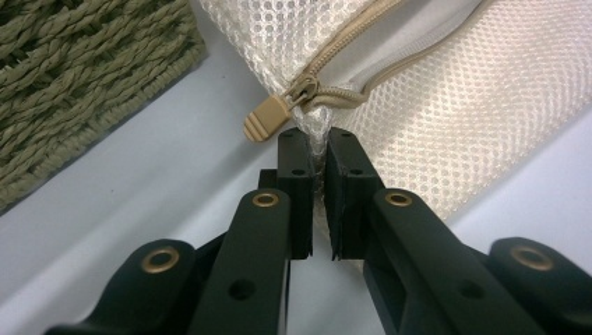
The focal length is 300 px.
the spot at x=321, y=304 depth (from camera): 104 mm
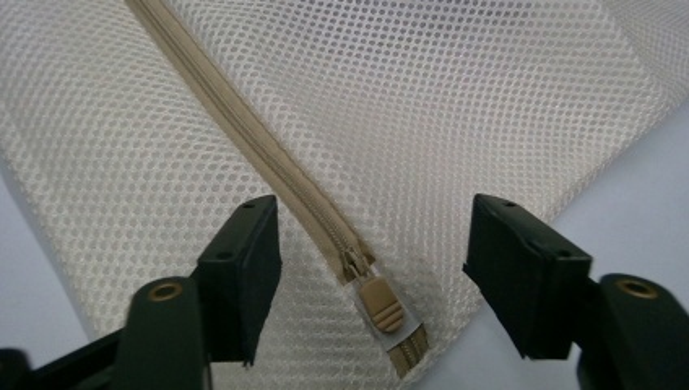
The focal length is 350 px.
the spot at x=382, y=132 depth (from camera): 169 mm
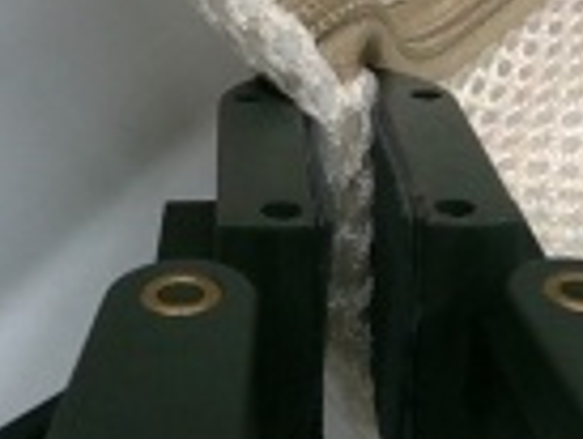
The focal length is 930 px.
the spot at x=129, y=129 depth (from camera): 136 mm
